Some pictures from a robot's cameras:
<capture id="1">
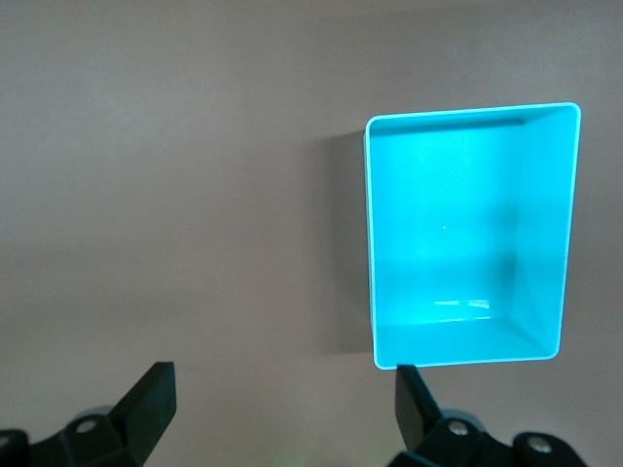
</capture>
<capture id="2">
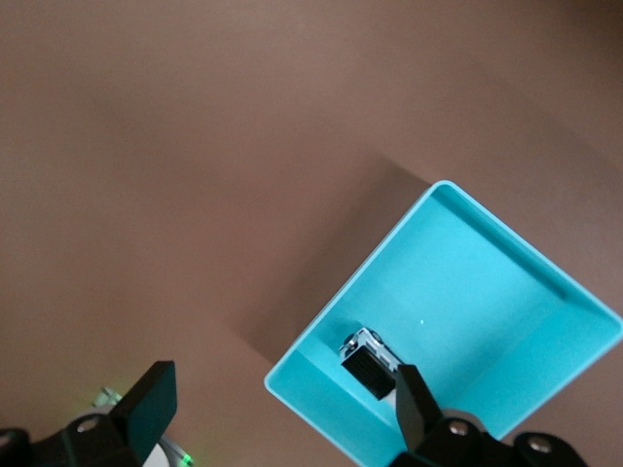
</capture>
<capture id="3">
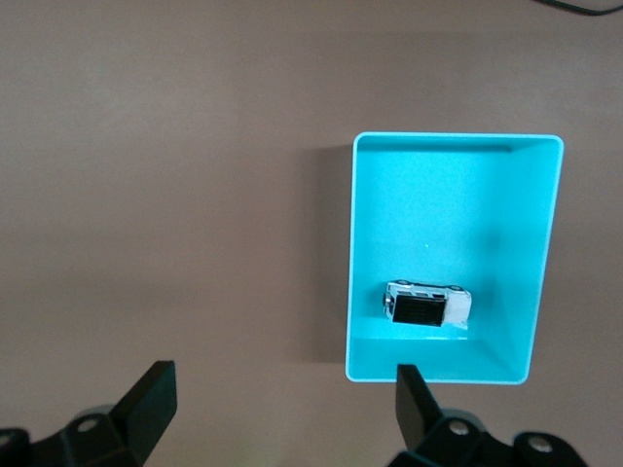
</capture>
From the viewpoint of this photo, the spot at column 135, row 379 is 60 centimetres away.
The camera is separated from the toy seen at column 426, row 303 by 50 centimetres.
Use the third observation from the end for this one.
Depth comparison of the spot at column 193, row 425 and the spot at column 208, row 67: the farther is the spot at column 193, row 425.
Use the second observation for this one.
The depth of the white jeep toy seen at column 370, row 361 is 46 centimetres.
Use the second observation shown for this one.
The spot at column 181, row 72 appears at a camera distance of 50 centimetres.
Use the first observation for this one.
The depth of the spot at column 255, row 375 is 60 centimetres.
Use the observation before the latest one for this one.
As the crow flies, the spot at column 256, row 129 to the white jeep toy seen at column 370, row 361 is 33 centimetres.
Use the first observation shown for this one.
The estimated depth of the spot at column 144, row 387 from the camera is 13 centimetres.
